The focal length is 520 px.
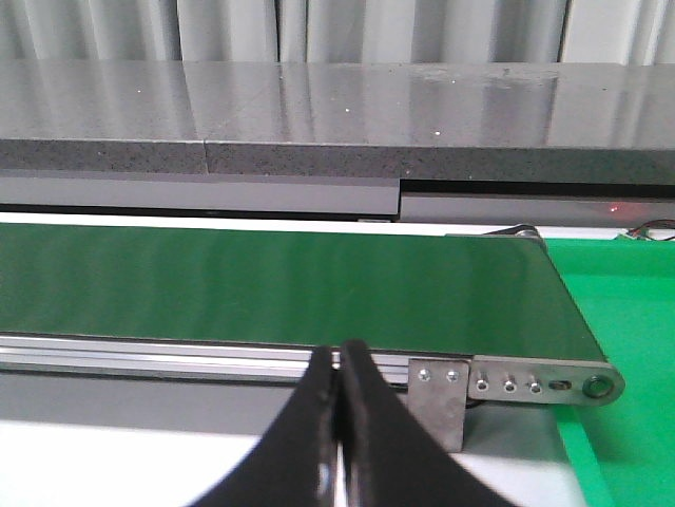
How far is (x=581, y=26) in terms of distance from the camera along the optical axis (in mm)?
1050

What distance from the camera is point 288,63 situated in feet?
3.615

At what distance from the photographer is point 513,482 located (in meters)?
0.298

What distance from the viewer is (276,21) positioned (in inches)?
44.43

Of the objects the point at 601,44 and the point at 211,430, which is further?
the point at 601,44

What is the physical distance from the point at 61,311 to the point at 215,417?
0.392ft

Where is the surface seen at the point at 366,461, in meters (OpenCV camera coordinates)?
(0.004, 0.030, 0.071)

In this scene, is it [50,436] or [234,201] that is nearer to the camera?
[50,436]

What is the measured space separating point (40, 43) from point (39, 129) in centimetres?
70.2

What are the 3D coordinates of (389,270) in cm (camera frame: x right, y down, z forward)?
(4.0, 2.1, 37.4)

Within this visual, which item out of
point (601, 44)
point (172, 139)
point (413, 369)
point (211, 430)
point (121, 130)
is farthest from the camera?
point (601, 44)

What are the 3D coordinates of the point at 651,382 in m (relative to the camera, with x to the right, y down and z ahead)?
(0.219, 0.098, 0.362)

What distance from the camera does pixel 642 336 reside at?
40.9cm

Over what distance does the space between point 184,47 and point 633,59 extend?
3.090ft

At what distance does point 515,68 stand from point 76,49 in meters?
0.978

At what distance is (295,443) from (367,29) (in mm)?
1173

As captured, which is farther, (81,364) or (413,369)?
(81,364)

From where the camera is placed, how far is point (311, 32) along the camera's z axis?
43.66 inches

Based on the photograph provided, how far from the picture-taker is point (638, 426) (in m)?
0.329

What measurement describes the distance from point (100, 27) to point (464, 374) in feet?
3.874

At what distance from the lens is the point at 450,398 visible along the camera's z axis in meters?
0.297

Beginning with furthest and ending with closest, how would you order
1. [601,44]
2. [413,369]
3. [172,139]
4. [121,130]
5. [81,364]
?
[601,44] → [121,130] → [172,139] → [81,364] → [413,369]

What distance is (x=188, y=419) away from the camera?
1.123ft
